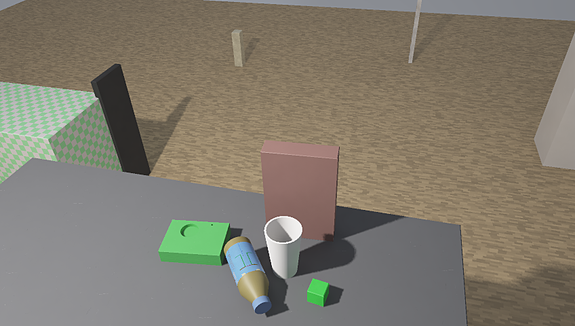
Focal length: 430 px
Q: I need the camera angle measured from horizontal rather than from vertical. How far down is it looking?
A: Approx. 37 deg
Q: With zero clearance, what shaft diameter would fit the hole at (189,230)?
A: Approx. 1.4 inches
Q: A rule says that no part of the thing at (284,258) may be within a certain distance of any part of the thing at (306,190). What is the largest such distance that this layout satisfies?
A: Approx. 1.9 inches
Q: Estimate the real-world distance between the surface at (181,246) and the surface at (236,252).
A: Approx. 4.7 inches
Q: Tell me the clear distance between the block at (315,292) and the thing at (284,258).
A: Approx. 1.6 inches
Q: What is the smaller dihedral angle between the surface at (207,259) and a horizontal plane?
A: Approx. 90 deg
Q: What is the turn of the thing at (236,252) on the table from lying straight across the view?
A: Approx. 68 deg
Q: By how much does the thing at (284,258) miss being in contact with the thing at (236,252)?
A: Approx. 0.7 inches
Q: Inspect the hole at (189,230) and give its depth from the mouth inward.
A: Approx. 0.3 inches
